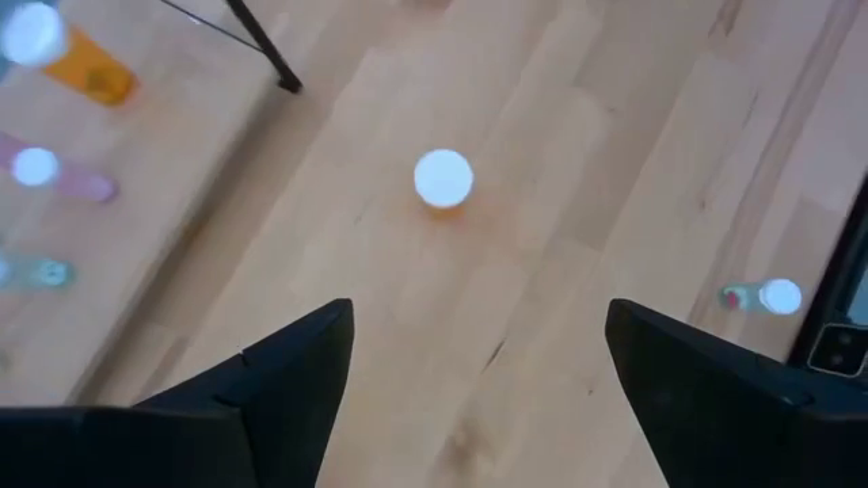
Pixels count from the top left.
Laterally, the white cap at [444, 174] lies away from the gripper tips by 0.6 cm to the left.
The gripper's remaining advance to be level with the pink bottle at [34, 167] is 19.5 cm.
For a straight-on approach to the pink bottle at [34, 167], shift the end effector 28.1 cm to the left and 0.7 cm up.
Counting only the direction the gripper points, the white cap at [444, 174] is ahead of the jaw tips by 23.6 cm.
